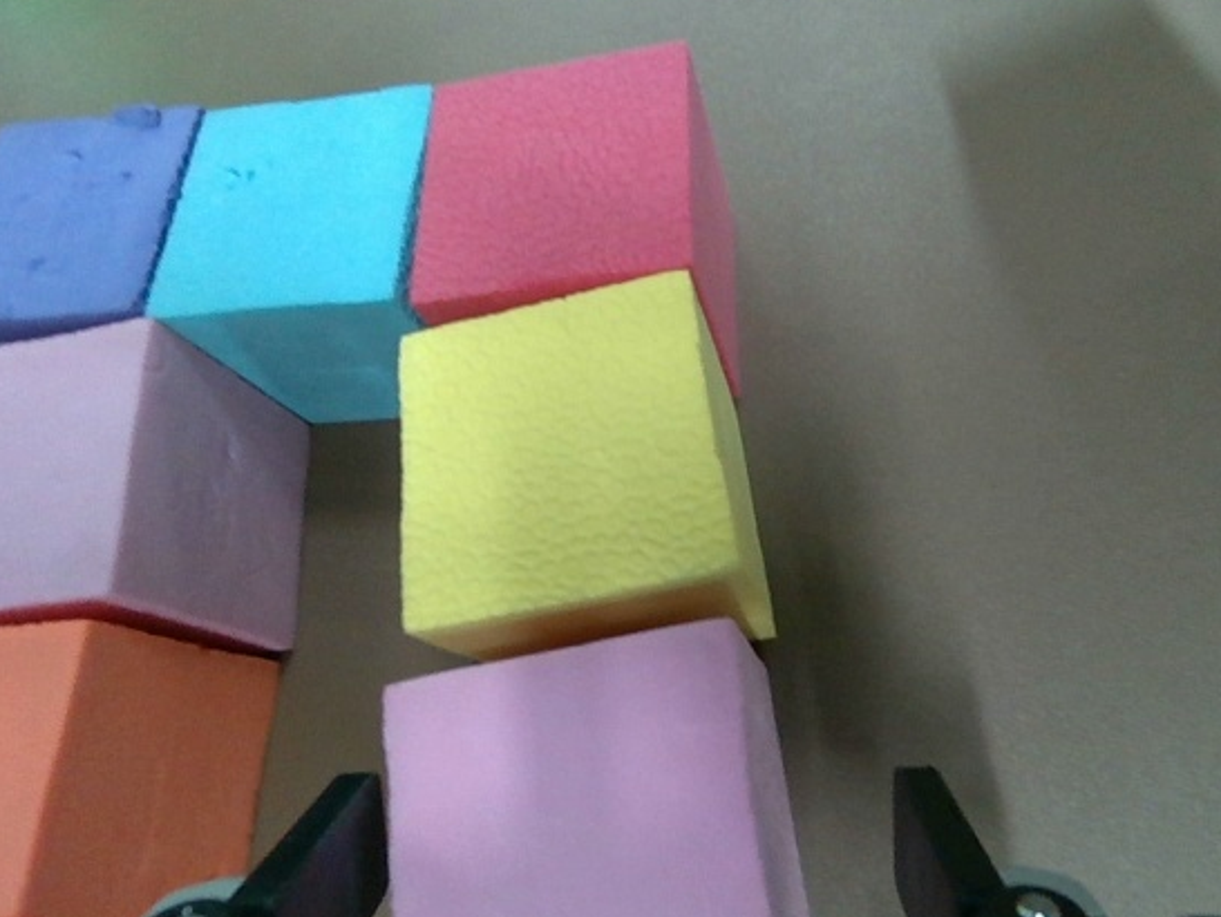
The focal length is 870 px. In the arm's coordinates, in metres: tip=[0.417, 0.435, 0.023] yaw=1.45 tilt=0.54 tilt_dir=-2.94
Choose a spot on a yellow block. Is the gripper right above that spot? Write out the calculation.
Yellow block: pixel (575, 511)
Going straight down, the gripper lands at: (641, 786)
Error right in the image ≈ -0.003 m
Error up in the image ≈ 0.043 m
Image right, in the arm's axes = (cos(yaw), sin(yaw)) = (cos(1.45), sin(1.45)) = (0.121, 0.993)
Image up, in the arm's axes = (-sin(yaw), cos(yaw)) = (-0.993, 0.121)
Move = error right × image right + error up × image up = -0.003 × (0.121, 0.993) + 0.043 × (-0.993, 0.121) = (-0.043, 0.002) m
Goal = tip + move = (0.417, 0.435) + (-0.043, 0.002) = (0.374, 0.437) m
Distance to move = √((-0.043)² + 0.002²) = 0.043 m
Lined up (within 0.02 m)? 0.043 ≥ 0.02, so no
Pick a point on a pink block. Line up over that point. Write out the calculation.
Pink block: pixel (571, 175)
Going straight down, the gripper lands at: (641, 786)
Error right in the image ≈ -0.007 m
Error up in the image ≈ 0.119 m
Image right, in the arm's axes = (cos(yaw), sin(yaw)) = (cos(1.45), sin(1.45)) = (0.121, 0.993)
Image up, in the arm's axes = (-sin(yaw), cos(yaw)) = (-0.993, 0.121)
Move = error right × image right + error up × image up = -0.007 × (0.121, 0.993) + 0.119 × (-0.993, 0.121) = (-0.119, 0.007) m
Goal = tip + move = (0.417, 0.435) + (-0.119, 0.007) = (0.298, 0.442) m
Distance to move = √((-0.119)² + 0.007²) = 0.119 m
Lined up before moving (within 0.02 m)? 0.119 ≥ 0.02, so no
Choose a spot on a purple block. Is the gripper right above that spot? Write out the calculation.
Purple block: pixel (139, 477)
Going straight down, the gripper lands at: (641, 786)
Error right in the image ≈ -0.101 m
Error up in the image ≈ 0.061 m
Image right, in the arm's axes = (cos(yaw), sin(yaw)) = (cos(1.45), sin(1.45)) = (0.121, 0.993)
Image up, in the arm's axes = (-sin(yaw), cos(yaw)) = (-0.993, 0.121)
Move = error right × image right + error up × image up = -0.101 × (0.121, 0.993) + 0.061 × (-0.993, 0.121) = (-0.073, -0.093) m
Goal = tip + move = (0.417, 0.435) + (-0.073, -0.093) = (0.344, 0.342) m
Distance to move = √((-0.073)² + (-0.093)²) = 0.118 m
Lined up (within 0.02 m)? 0.118 ≥ 0.02, so no
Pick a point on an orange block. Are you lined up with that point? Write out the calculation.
Orange block: pixel (119, 734)
Going straight down, the gripper lands at: (641, 786)
Error right in the image ≈ -0.102 m
Error up in the image ≈ 0.011 m
Image right, in the arm's axes = (cos(yaw), sin(yaw)) = (cos(1.45), sin(1.45)) = (0.121, 0.993)
Image up, in the arm's axes = (-sin(yaw), cos(yaw)) = (-0.993, 0.121)
Move = error right × image right + error up × image up = -0.102 × (0.121, 0.993) + 0.011 × (-0.993, 0.121) = (-0.023, -0.100) m
Goal = tip + move = (0.417, 0.435) + (-0.023, -0.100) = (0.394, 0.335) m
Distance to move = √((-0.023)² + (-0.100)²) = 0.103 m
Lined up (within 0.02 m)? 0.103 ≥ 0.02, so no
